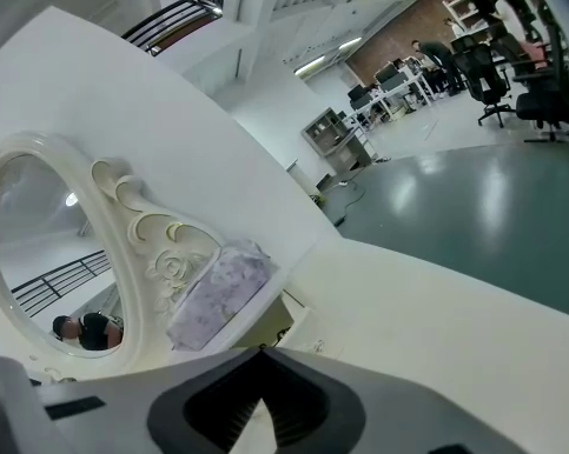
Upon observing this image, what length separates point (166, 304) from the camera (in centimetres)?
26.2

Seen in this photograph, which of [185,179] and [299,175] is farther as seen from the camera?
[299,175]

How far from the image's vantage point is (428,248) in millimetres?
1026

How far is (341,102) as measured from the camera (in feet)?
12.429

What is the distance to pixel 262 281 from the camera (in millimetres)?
199

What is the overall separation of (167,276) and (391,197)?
6.620 ft

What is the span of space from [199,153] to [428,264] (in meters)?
0.380

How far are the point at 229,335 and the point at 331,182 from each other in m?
3.226

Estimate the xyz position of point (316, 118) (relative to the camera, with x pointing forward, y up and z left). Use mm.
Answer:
(3271, 2102, -630)

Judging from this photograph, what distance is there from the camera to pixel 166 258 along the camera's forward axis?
0.246 m

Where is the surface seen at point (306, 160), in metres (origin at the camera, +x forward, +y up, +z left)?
(3.239, 1.216, -0.414)

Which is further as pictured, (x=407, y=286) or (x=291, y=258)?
(x=291, y=258)

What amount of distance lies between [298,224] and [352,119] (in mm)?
4705

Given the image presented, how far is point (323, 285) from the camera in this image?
0.869 feet

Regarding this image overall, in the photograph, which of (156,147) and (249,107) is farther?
(249,107)

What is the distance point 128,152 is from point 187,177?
124 mm

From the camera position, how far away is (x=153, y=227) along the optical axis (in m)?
0.249

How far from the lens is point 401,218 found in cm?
142.0

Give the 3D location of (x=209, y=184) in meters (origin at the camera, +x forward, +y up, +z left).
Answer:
(0.304, 0.081, 0.133)

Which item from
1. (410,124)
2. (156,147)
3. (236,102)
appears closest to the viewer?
(156,147)

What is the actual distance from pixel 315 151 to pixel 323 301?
3442 mm

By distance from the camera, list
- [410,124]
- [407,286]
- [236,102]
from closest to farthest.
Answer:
[407,286] → [236,102] → [410,124]

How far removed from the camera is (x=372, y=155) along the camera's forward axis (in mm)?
3166
